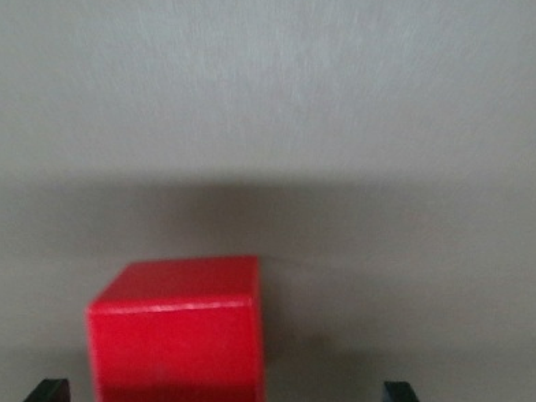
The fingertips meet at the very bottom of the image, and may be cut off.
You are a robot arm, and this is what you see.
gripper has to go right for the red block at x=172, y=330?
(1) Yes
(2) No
2
